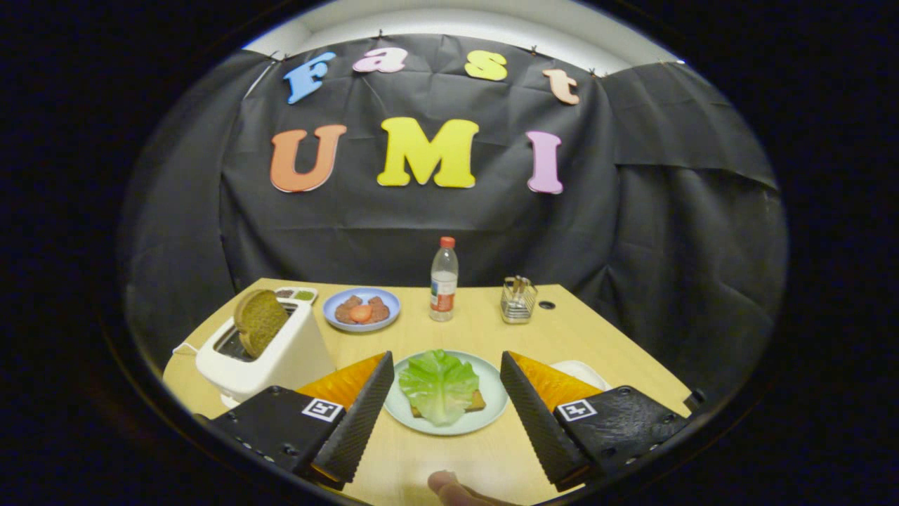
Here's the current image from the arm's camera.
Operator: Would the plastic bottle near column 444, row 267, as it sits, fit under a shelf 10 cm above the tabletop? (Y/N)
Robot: N
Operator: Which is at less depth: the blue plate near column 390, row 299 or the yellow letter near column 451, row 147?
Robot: blue plate
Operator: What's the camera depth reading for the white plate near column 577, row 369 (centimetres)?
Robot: 34.2
